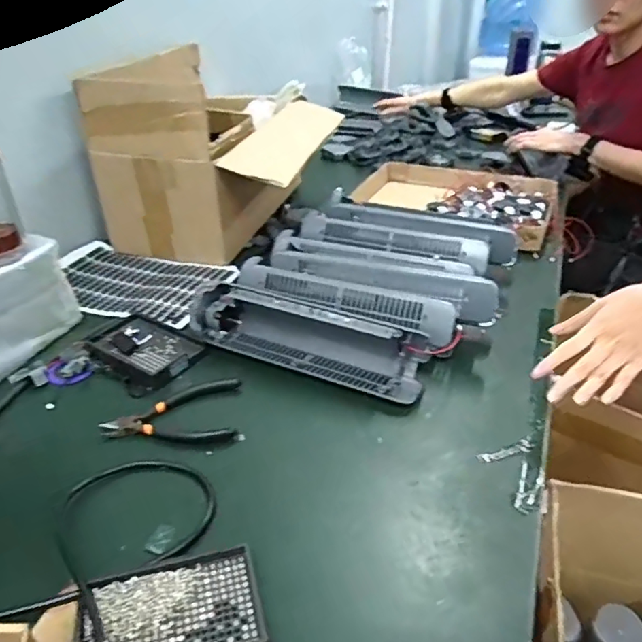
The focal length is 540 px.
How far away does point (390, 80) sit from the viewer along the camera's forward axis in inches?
79.87

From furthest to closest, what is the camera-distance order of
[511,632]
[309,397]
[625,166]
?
1. [625,166]
2. [309,397]
3. [511,632]

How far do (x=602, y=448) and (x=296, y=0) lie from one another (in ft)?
5.885

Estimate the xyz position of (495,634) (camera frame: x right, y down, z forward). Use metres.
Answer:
(0.131, 0.236, 0.410)

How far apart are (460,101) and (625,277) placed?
2.199 feet

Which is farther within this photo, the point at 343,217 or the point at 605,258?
the point at 605,258

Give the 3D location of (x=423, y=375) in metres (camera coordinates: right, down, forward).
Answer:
(0.125, 0.066, 0.666)

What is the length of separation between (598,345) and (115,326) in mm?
585

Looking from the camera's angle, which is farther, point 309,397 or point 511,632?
point 309,397

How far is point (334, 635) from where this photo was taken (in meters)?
0.415

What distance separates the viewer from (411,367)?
654 millimetres

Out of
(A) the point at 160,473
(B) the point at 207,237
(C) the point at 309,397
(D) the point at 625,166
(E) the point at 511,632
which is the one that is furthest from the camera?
(D) the point at 625,166

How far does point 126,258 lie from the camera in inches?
36.28

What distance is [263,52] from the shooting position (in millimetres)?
2026

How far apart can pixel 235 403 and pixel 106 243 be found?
0.487 meters

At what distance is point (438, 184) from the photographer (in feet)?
3.731

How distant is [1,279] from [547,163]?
1.071 meters

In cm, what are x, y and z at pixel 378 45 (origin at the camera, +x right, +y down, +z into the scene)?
(21.1, -101.0, 199.9)

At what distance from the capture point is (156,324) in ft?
2.382

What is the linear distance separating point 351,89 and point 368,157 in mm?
575

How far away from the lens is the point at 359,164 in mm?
1304

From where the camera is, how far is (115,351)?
67.1cm

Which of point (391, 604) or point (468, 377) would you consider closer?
point (391, 604)
